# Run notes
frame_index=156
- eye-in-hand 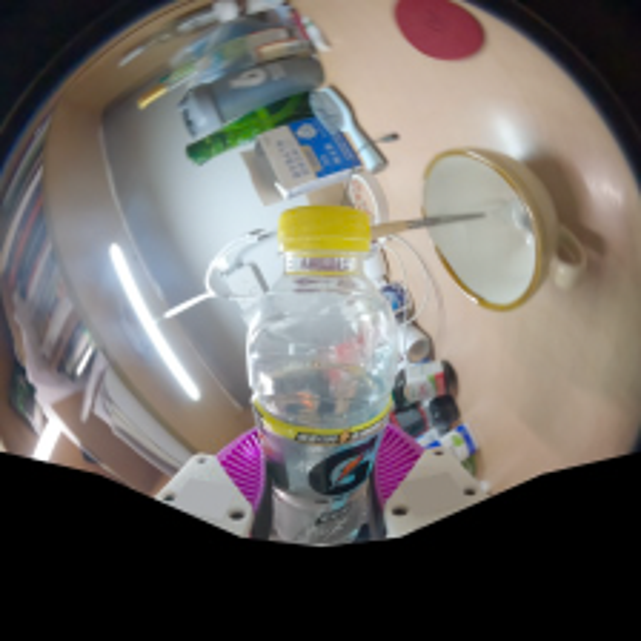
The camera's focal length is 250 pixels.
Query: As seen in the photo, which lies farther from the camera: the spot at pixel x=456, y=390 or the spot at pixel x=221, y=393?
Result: The spot at pixel x=221, y=393
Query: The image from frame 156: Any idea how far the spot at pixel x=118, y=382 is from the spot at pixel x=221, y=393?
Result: 36.6 centimetres
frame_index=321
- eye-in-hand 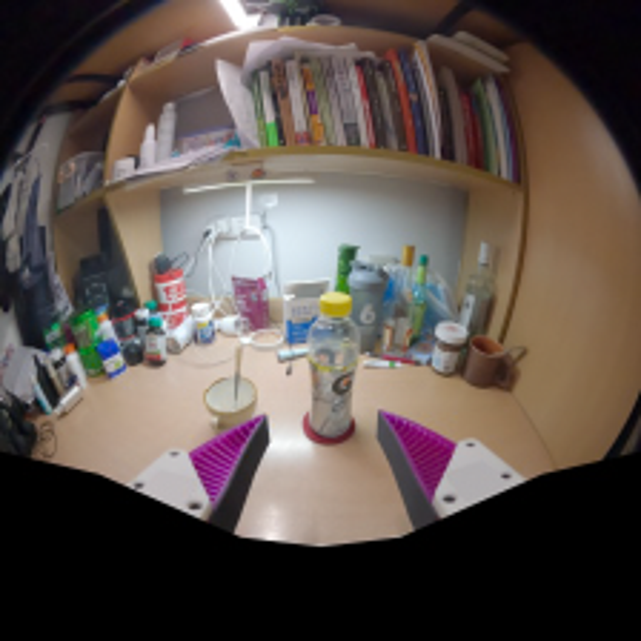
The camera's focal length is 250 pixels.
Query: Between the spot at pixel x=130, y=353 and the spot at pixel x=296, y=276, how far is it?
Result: 60.4 centimetres
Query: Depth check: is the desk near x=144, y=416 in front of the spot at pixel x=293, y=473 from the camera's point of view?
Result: No
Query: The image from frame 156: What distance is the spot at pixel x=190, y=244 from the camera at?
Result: 56.7 centimetres
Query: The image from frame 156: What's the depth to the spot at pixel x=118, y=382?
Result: 26.4 centimetres
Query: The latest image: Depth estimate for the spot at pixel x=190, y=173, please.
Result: 45.4 centimetres
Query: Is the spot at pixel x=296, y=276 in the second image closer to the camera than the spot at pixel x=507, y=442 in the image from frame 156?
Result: No
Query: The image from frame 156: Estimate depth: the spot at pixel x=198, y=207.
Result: 53.6 centimetres
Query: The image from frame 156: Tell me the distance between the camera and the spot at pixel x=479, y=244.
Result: 14.1 centimetres
